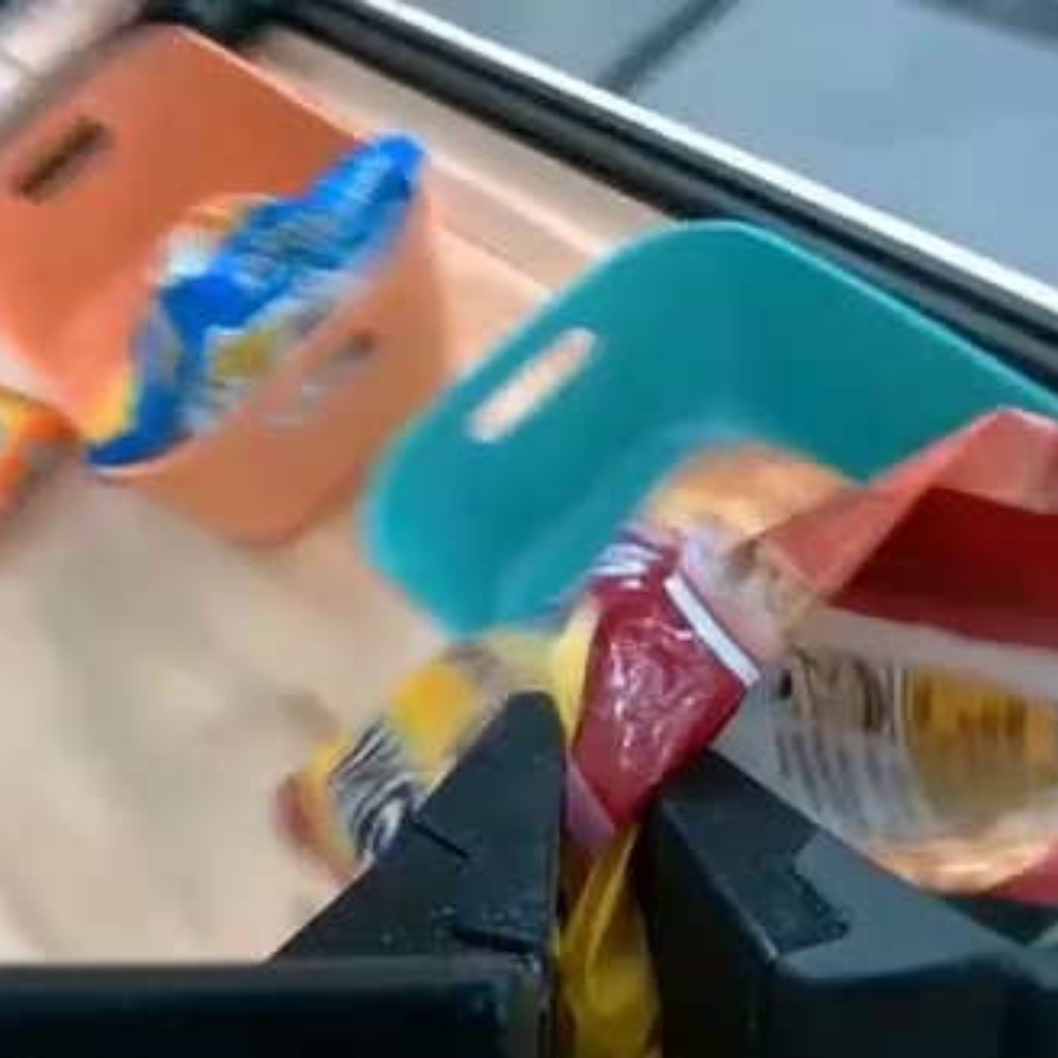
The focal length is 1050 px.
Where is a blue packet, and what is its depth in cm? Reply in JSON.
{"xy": [268, 274], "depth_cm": 31.3}
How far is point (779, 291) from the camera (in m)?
0.298
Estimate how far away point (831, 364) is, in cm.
30.3
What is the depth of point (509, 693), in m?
0.105
